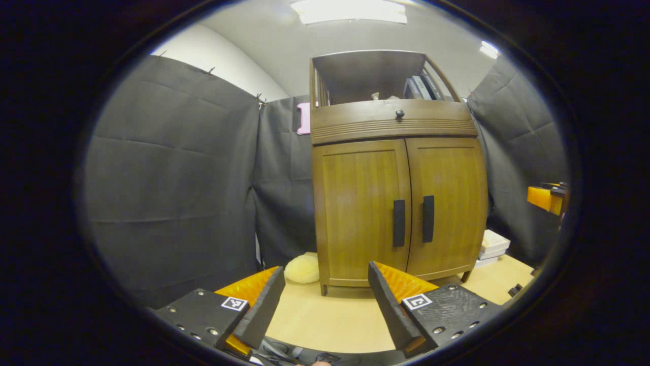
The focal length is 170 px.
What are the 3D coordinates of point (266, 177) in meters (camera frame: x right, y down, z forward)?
(-0.409, -0.072, 1.105)

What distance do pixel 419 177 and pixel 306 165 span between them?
78.6 centimetres

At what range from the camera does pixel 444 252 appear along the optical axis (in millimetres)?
362

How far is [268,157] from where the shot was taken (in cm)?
113.1

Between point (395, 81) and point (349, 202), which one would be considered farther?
point (395, 81)

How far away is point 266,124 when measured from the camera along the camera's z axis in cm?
119.7

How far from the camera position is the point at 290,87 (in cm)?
243.0

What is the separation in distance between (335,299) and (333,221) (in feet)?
1.237

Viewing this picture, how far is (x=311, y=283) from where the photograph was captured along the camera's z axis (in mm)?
625

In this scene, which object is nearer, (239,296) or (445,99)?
(239,296)

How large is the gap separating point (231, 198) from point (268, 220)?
0.316 metres

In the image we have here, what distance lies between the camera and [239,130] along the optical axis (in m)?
1.032

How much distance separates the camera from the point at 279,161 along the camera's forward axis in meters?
1.113

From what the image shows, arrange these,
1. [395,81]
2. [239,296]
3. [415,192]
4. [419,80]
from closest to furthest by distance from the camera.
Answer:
[239,296] < [415,192] < [419,80] < [395,81]

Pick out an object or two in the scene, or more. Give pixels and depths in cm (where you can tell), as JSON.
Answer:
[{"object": "shoe cabinet", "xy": [396, 203], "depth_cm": 40.0}, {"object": "light wooden table", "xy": [330, 314]}]

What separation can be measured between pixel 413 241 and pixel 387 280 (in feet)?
1.230

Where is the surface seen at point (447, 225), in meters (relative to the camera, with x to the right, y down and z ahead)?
(0.366, 0.132, 0.365)

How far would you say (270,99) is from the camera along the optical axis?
1.340m
